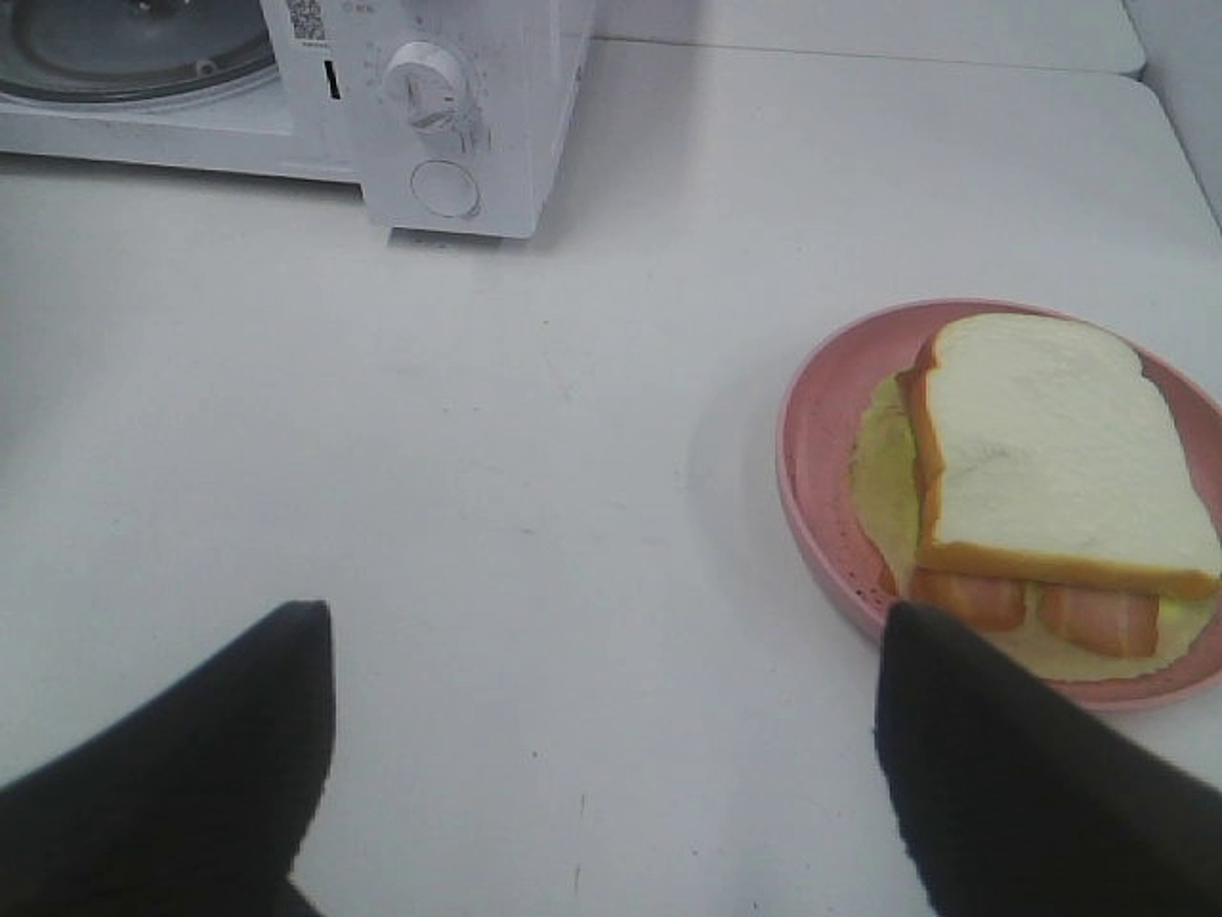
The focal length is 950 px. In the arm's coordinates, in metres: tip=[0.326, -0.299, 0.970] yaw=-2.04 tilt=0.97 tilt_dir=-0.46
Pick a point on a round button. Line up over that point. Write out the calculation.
Round button: at (443, 186)
Spot straight below the gripper: below the picture
Offset right in the picture: about -0.082 m
Offset up in the picture: about 0.346 m
Picture right, in the arm's axes = (cos(yaw), sin(yaw)) = (cos(-2.04), sin(-2.04)) = (-0.452, -0.892)
Picture up, in the arm's axes = (-sin(yaw), cos(yaw)) = (0.892, -0.452)
Move = offset right * picture right + offset up * picture up = -0.082 * (-0.452, -0.892) + 0.346 * (0.892, -0.452) = (0.346, -0.083) m
New position = tip + move = (0.326, -0.299) + (0.346, -0.083) = (0.672, -0.382) m
Distance to move = sqrt(0.346^2 + (-0.083)^2) = 0.356 m
Lined up to begin with (within 0.02 m)? 0.356 >= 0.02, so no
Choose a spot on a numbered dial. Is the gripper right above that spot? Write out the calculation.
Numbered dial: at (422, 77)
Spot straight below the gripper: below the picture
Offset right in the picture: about -0.081 m
Offset up in the picture: about 0.335 m
Picture right, in the arm's axes = (cos(yaw), sin(yaw)) = (cos(-2.04), sin(-2.04)) = (-0.452, -0.892)
Picture up, in the arm's axes = (-sin(yaw), cos(yaw)) = (0.892, -0.452)
Move = offset right * picture right + offset up * picture up = -0.081 * (-0.452, -0.892) + 0.335 * (0.892, -0.452) = (0.335, -0.079) m
New position = tip + move = (0.326, -0.299) + (0.335, -0.079) = (0.661, -0.378) m
Distance to move = sqrt(0.335^2 + (-0.079)^2) = 0.344 m
Lined up (within 0.02 m)? 0.344 >= 0.02, so no
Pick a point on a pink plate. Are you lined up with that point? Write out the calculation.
Pink plate: at (829, 392)
Spot straight below the gripper: below the picture
Offset right in the picture: about 0.109 m
Offset up in the picture: about 0.227 m
Picture right, in the arm's axes = (cos(yaw), sin(yaw)) = (cos(-2.04), sin(-2.04)) = (-0.452, -0.892)
Picture up, in the arm's axes = (-sin(yaw), cos(yaw)) = (0.892, -0.452)
Move = offset right * picture right + offset up * picture up = 0.109 * (-0.452, -0.892) + 0.227 * (0.892, -0.452) = (0.153, -0.200) m
New position = tip + move = (0.326, -0.299) + (0.153, -0.200) = (0.479, -0.499) m
Distance to move = sqrt(0.153^2 + (-0.200)^2) = 0.252 m
Lined up (within 0.02 m)? 0.252 >= 0.02, so no
